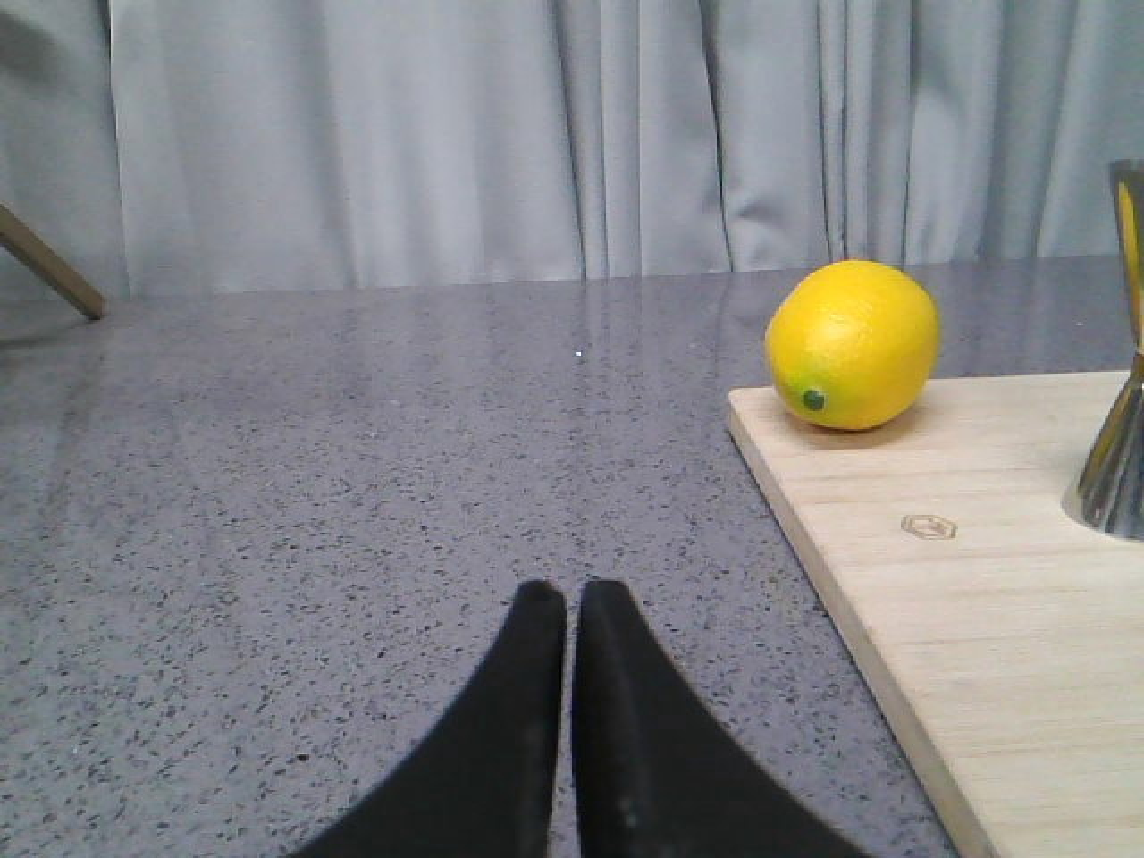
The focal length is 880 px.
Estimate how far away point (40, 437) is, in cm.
45.3
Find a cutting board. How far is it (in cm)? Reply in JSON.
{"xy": [987, 615], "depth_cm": 24.9}
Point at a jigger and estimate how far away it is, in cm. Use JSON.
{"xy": [1105, 499], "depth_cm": 29.0}
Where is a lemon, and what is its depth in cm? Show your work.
Position in the image: (851, 340)
Opposite edges: (781, 305), (923, 385)
Size in pixels = sqrt((923 - 781)**2 + (385 - 305)**2) = 163 px
Physical size ~ 6.4 cm
Distance from the camera = focal length * physical size / size in pixels = 880 * 6.4 / 163 = 34.6 cm
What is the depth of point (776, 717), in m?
0.240
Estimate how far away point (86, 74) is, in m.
0.659
